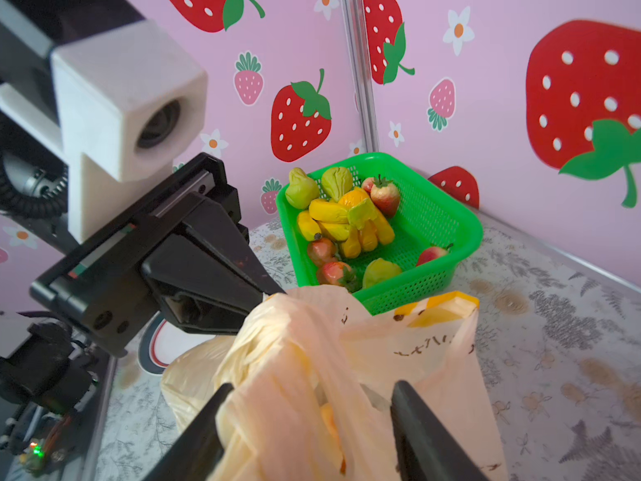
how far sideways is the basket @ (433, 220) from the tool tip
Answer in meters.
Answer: 0.206 meters right
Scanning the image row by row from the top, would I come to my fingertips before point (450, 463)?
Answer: yes
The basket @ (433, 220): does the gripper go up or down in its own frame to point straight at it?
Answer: down
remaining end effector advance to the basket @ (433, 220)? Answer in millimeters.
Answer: 370 millimeters
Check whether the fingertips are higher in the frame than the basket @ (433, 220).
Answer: no
